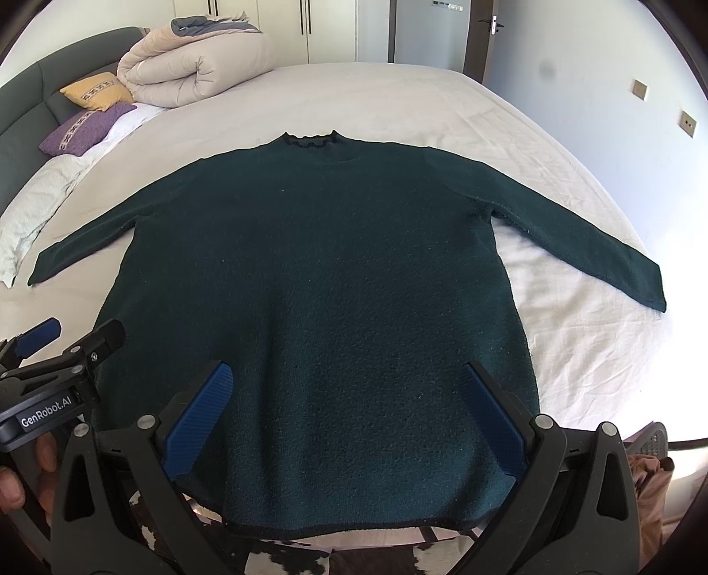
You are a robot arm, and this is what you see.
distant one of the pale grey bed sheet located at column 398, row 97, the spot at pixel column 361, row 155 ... The pale grey bed sheet located at column 398, row 97
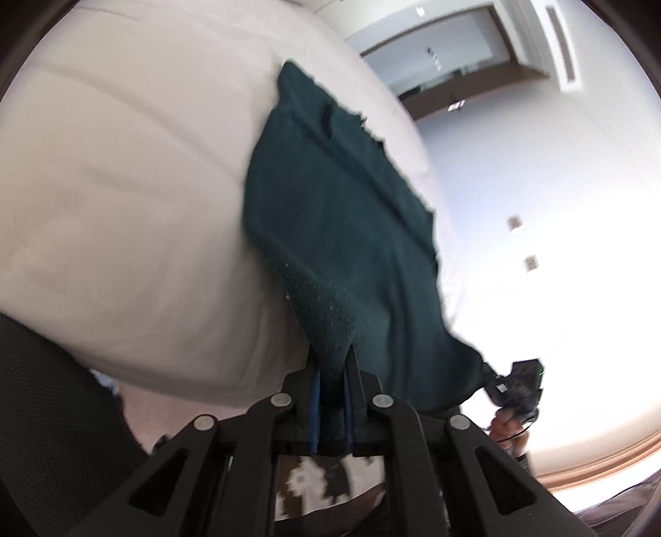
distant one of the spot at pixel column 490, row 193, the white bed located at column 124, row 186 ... The spot at pixel column 490, row 193
